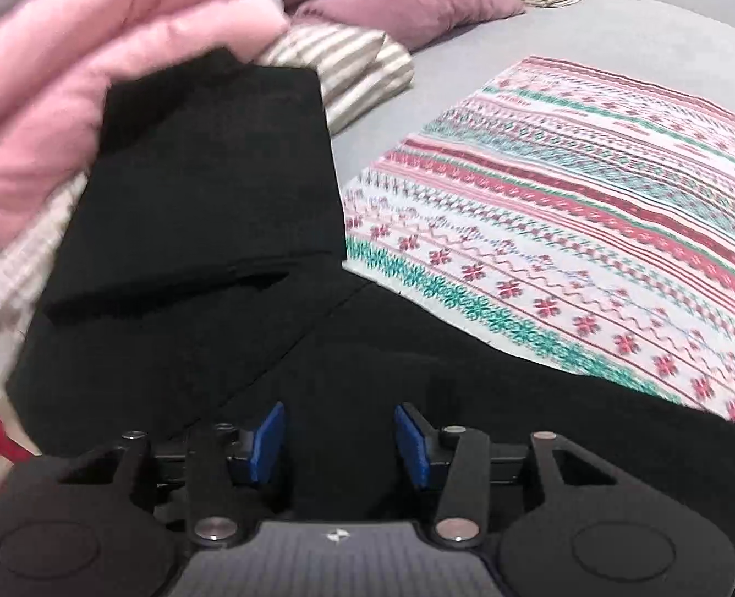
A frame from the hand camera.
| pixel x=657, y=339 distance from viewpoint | 207 millimetres |
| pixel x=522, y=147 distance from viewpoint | 362 millimetres |
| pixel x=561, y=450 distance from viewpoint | 79 millimetres |
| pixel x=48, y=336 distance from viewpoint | 261 millimetres |
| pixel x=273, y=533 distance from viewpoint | 54 millimetres |
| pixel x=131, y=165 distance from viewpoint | 338 millimetres |
